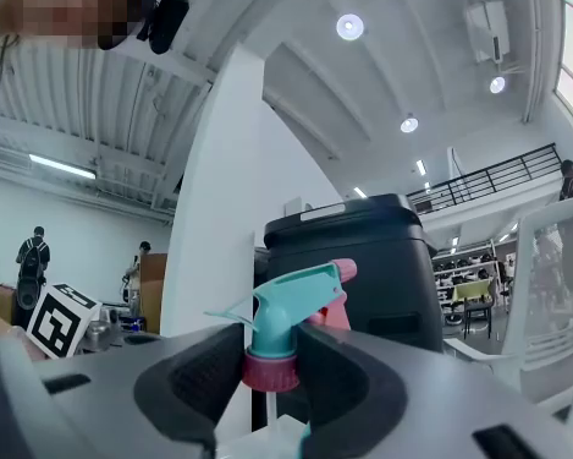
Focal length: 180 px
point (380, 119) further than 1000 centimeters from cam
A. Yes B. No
B. No
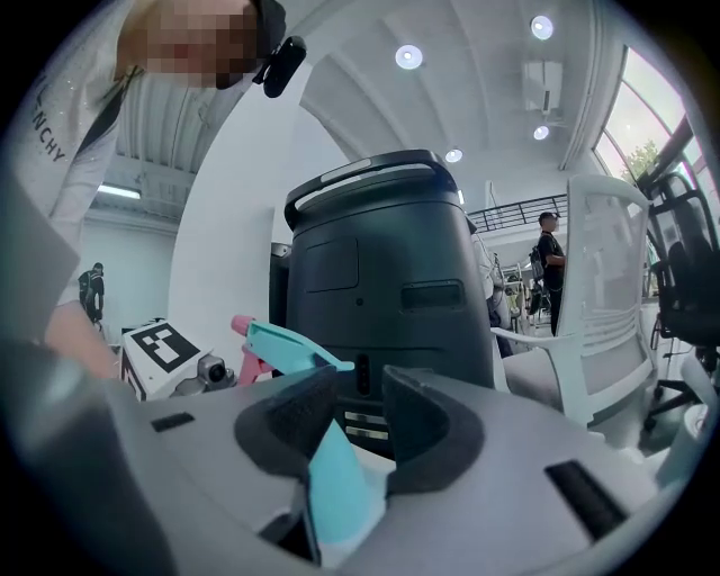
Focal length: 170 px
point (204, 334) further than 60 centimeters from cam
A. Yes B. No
B. No
